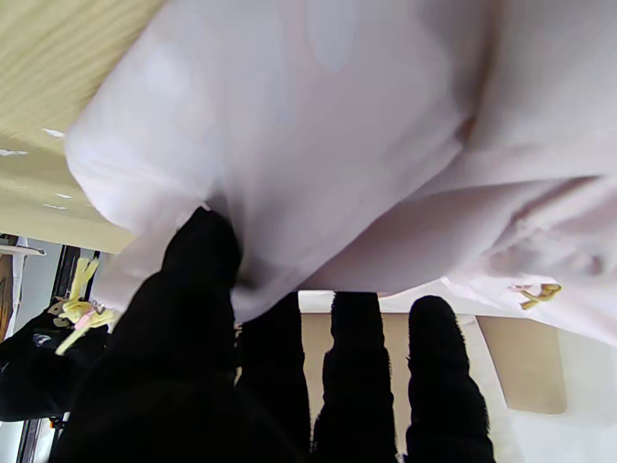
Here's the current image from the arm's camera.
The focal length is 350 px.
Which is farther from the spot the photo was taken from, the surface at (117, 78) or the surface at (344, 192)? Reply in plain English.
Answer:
As for the surface at (117, 78) and the surface at (344, 192), the farther away is the surface at (117, 78).
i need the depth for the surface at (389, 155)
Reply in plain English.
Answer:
In this image, the depth of the surface at (389, 155) is roughly 9.9 centimetres.
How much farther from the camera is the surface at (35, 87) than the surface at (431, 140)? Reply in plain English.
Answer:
In this image, the surface at (35, 87) is behind the surface at (431, 140) by roughly 5.5 centimetres.
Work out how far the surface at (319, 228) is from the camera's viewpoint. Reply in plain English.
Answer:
The distance between the lens and the surface at (319, 228) is 10.1 centimetres.
